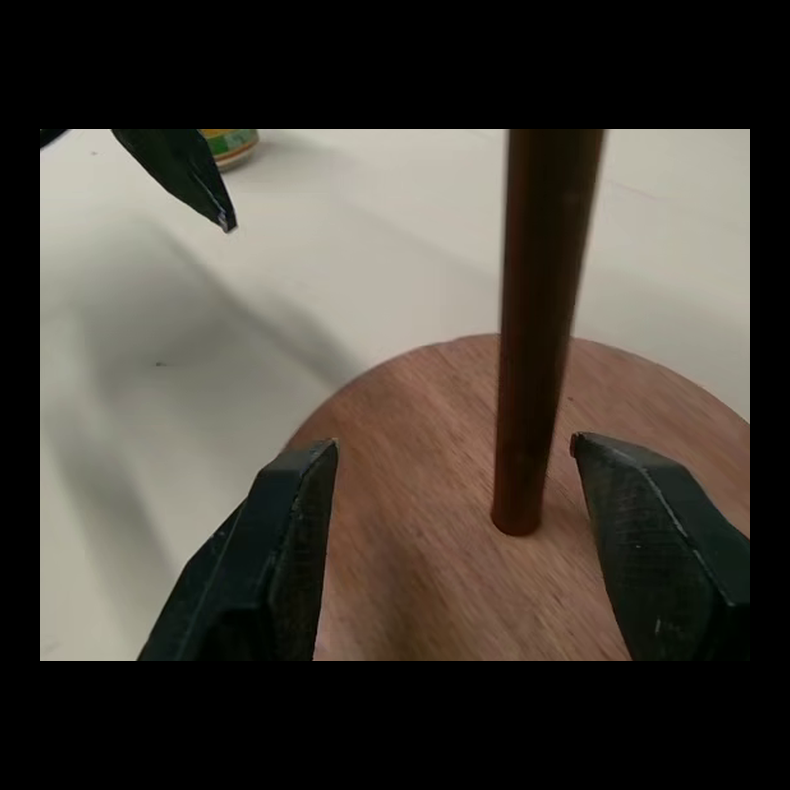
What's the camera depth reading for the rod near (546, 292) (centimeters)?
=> 7.3 centimeters.
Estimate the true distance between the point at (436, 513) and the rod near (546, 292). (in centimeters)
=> 7.2 centimeters.
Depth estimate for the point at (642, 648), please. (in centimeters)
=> 7.2 centimeters.
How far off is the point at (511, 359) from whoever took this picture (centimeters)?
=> 8.4 centimeters.
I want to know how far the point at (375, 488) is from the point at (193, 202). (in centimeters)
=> 8.9 centimeters.
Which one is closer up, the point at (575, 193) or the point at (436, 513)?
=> The point at (575, 193).
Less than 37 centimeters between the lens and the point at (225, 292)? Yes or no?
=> Yes.
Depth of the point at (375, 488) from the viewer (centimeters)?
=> 13.6 centimeters.
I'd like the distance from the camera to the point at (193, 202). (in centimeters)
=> 13.3 centimeters.
